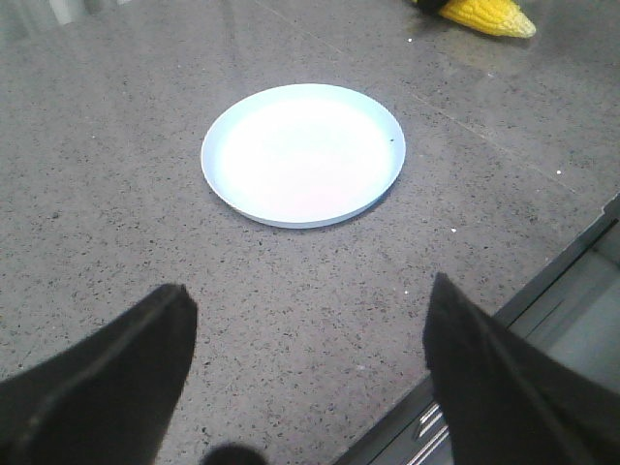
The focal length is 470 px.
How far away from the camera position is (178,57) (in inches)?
22.76

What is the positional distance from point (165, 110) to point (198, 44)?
137 mm

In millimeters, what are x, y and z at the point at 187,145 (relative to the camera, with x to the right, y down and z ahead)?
(-121, -64, 468)

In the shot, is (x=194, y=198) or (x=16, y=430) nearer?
(x=16, y=430)

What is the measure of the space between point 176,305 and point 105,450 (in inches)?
1.22

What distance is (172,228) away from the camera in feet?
1.311

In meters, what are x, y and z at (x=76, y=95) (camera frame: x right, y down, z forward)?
(-0.264, -0.130, 0.538)

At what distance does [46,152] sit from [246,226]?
233 millimetres

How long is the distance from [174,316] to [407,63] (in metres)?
0.500

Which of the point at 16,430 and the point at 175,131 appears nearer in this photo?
the point at 16,430

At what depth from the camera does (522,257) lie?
36.3cm

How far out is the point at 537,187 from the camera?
1.337ft

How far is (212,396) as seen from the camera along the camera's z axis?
1.005 feet

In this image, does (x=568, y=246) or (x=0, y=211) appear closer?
(x=568, y=246)

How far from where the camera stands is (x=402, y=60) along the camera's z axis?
1.794 feet

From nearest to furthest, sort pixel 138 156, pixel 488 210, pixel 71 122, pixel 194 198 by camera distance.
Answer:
pixel 488 210, pixel 194 198, pixel 138 156, pixel 71 122

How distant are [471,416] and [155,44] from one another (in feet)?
2.008

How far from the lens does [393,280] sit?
355 millimetres

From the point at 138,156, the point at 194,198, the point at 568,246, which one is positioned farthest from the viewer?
the point at 138,156

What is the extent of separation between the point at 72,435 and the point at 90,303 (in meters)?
0.317

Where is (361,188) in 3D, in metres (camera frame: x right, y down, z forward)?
(0.044, -0.019, 0.409)

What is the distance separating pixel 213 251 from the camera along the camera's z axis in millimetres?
381

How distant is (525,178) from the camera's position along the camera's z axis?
1.361 feet
